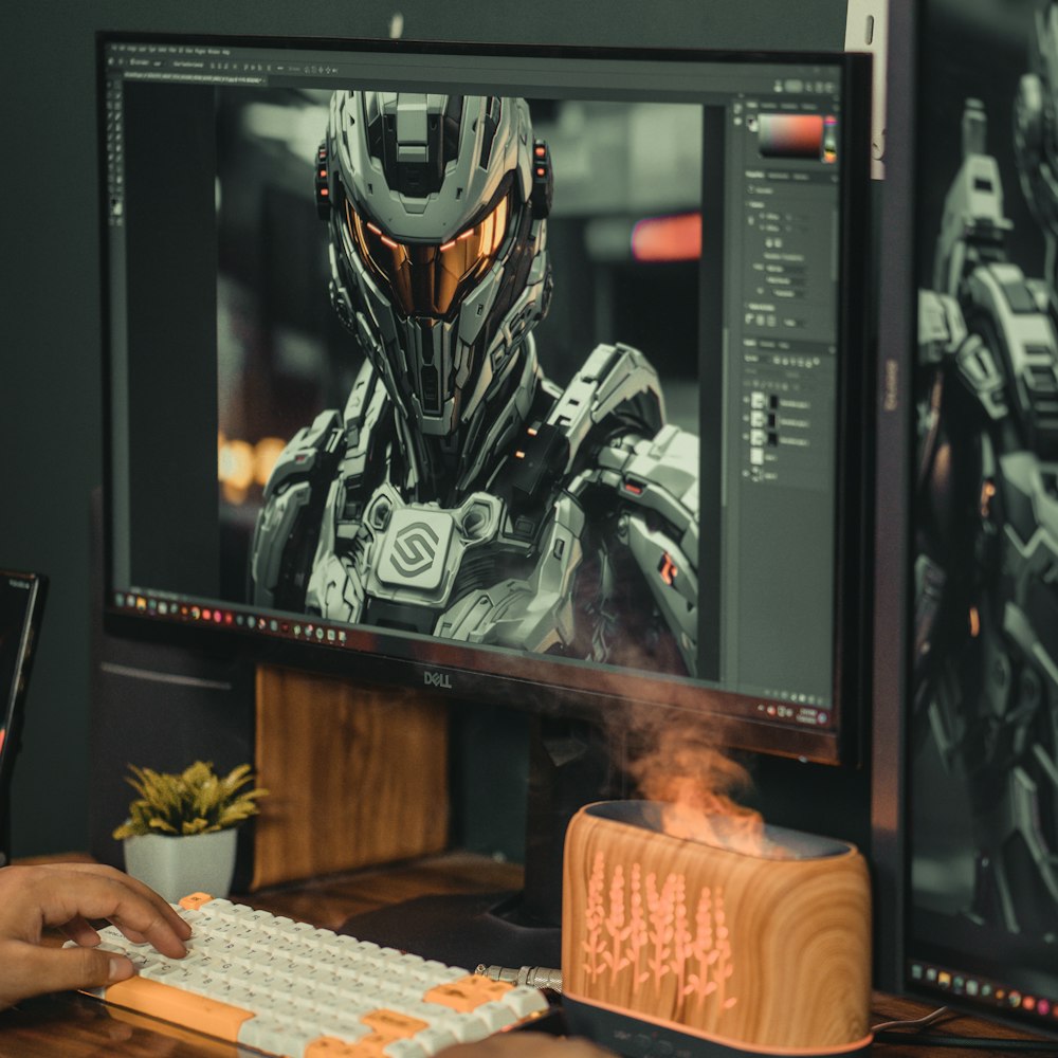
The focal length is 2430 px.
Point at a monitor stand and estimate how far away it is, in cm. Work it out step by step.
Location: (541, 896)
Edges: (439, 960), (606, 740)
Size in pixels = √((606 - 439)² + (960 - 740)²) = 276 px
Physical size ≈ 16.4 cm
Distance = focal length · physical size / size in pixels = 2430 · 16.4 / 276 = 144.4 cm
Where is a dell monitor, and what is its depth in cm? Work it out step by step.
Location: (495, 372)
Edges: (104, 230), (865, 505)
Size in pixels = √((865 - 104)² + (505 - 230)²) = 809 px
Physical size ≈ 45.7 cm
Distance = focal length · physical size / size in pixels = 2430 · 45.7 / 809 = 137.3 cm
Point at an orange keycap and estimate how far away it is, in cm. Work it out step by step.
Location: (179, 1007)
Edges: (109, 987), (241, 1024)
Size in pixels = √((241 - 109)² + (1024 - 987)²) = 137 px
Physical size ≈ 7.1 cm
Distance = focal length · physical size / size in pixels = 2430 · 7.1 / 137 = 125.9 cm
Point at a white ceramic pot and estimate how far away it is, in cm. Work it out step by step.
Location: (183, 862)
Edges: (125, 861), (234, 863)
Size in pixels = √((234 - 125)² + (863 - 861)²) = 109 px
Physical size ≈ 6.7 cm
Distance = focal length · physical size / size in pixels = 2430 · 6.7 / 109 = 149.4 cm
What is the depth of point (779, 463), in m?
1.259
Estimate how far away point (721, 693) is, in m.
1.289
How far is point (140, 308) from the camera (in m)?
1.541
